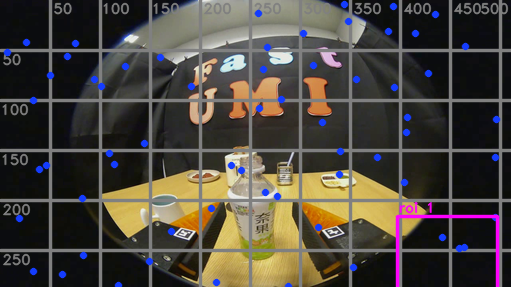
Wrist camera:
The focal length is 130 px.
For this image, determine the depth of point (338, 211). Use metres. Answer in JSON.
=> {"answer_m": 0.27}
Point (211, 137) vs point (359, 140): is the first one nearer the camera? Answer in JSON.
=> {"answer": false}
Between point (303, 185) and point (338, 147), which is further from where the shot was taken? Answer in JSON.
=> {"answer": "point (338, 147)"}
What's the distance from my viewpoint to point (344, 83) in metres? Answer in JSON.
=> {"answer_m": 0.61}
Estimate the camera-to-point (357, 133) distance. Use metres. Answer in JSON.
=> {"answer_m": 0.61}
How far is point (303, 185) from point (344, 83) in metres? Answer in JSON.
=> {"answer_m": 0.76}
